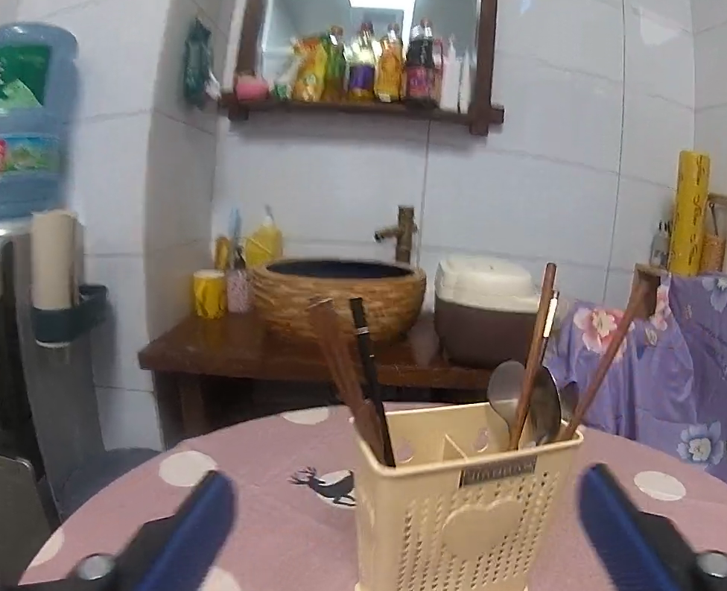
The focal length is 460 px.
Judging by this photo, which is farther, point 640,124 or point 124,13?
point 640,124

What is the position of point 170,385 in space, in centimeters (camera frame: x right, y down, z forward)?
(-44.7, 19.6, 97.0)

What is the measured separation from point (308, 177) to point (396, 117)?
294 millimetres

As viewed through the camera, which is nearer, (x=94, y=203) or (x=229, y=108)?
(x=94, y=203)

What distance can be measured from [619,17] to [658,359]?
109.8 cm

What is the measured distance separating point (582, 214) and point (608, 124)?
0.31 metres

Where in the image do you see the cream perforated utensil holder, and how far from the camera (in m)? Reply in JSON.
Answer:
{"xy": [450, 515], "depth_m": 0.244}

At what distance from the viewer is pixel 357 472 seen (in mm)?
268

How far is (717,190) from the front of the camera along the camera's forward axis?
106.0 cm

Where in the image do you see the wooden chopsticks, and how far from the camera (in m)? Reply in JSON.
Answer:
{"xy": [342, 369], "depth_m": 0.256}

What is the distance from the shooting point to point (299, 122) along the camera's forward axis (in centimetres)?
120.6

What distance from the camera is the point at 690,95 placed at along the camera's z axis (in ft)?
3.73

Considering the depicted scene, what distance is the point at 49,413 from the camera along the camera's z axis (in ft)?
2.41

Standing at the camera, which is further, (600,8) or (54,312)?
(600,8)

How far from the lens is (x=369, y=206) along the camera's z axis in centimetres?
124.9

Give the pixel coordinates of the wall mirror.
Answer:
(379, 34)

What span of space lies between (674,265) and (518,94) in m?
0.66

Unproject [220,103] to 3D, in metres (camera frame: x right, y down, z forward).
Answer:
(-0.402, -0.537, 1.153)

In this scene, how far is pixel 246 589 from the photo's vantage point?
301 millimetres

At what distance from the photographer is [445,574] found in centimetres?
25.9
